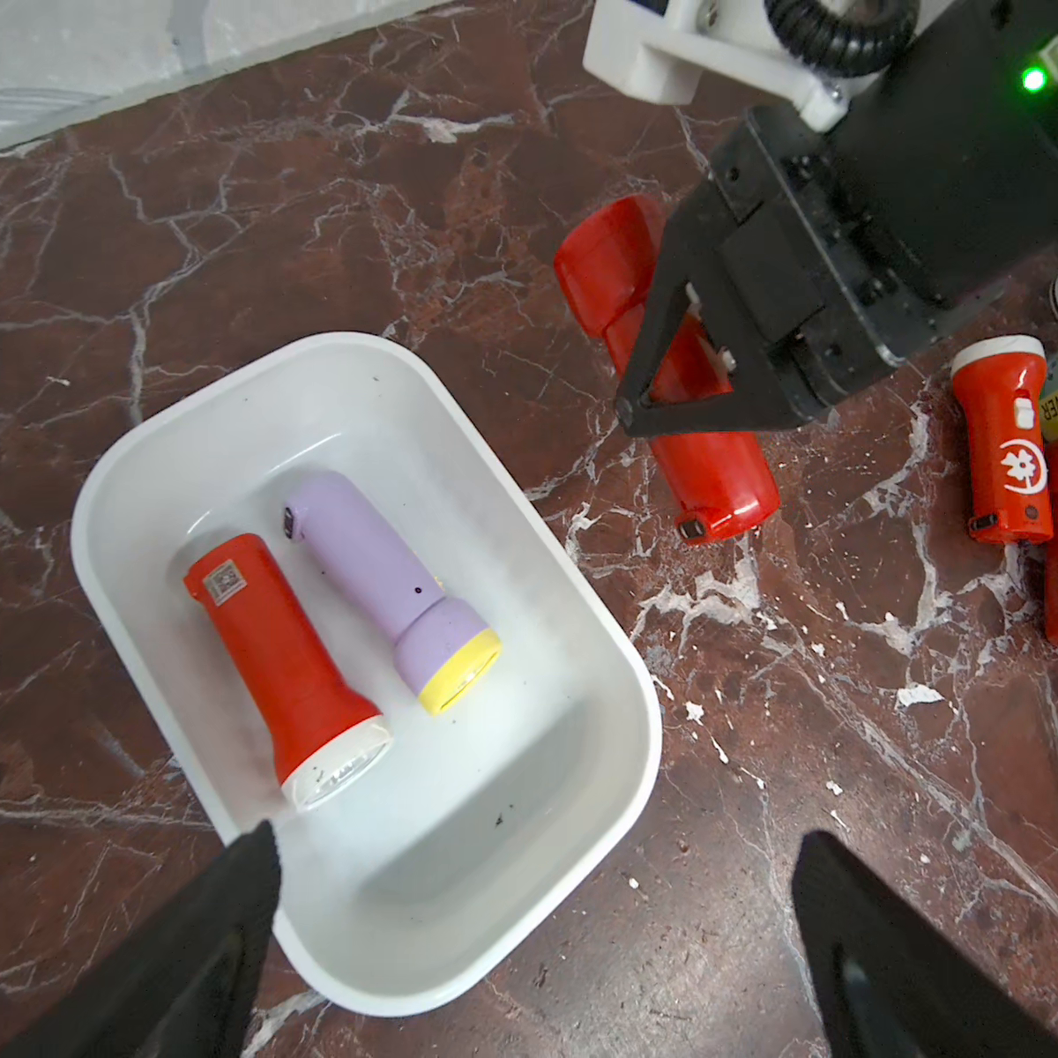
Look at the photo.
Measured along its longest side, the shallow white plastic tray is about twenty-five centimetres.
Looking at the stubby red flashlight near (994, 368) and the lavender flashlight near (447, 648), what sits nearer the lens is the lavender flashlight.
